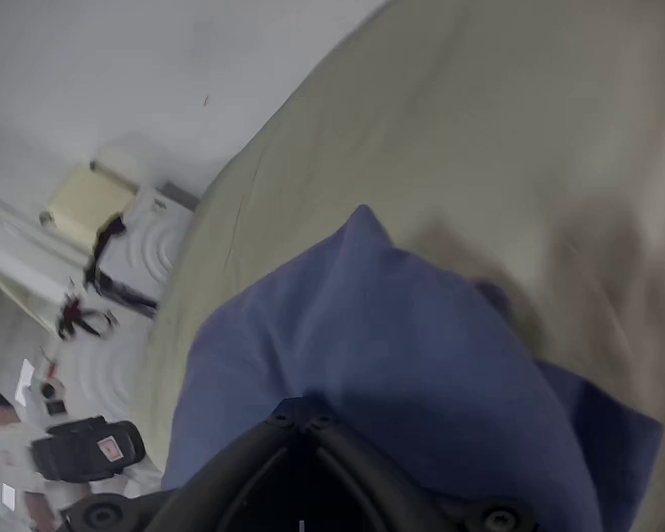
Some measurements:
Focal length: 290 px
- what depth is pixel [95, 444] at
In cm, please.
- About 13.3 centimeters.
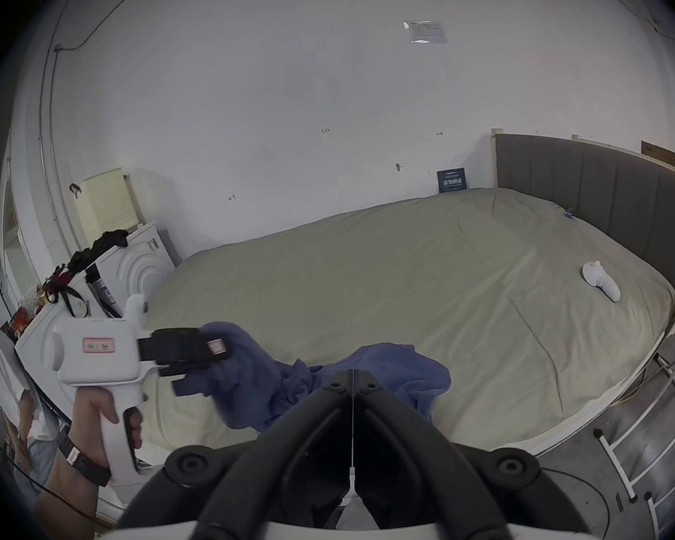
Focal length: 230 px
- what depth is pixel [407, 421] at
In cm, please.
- About 6.2 centimeters.
